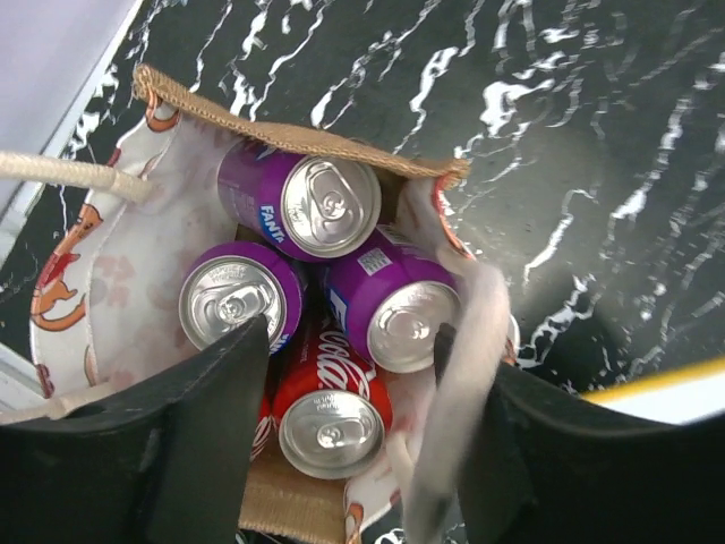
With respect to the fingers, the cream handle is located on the right.
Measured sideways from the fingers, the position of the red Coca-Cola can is 10 mm left.
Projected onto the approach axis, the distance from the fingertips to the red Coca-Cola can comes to 6 mm.
